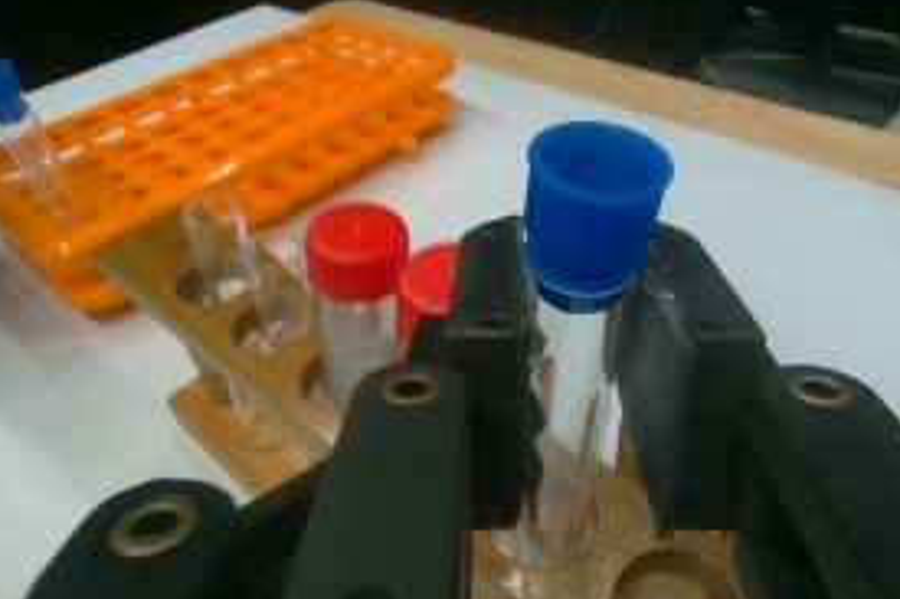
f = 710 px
Is pulling the red cap at (358,234) to the right in the photo a way to move it away from the blue cap at (597,165)?
no

Would a hand coming straight in from the right edge of the frame pass the blue cap at (597,165)'s horizontal position before reaching the red cap at (358,234)'s?
yes

With only the camera's flash as light, would the blue cap at (597,165) receive less flash light than the red cap at (358,234)?
no

Should the operator aim the camera further left or right to push the orange rack at (279,119) out of the frame sooner?
right

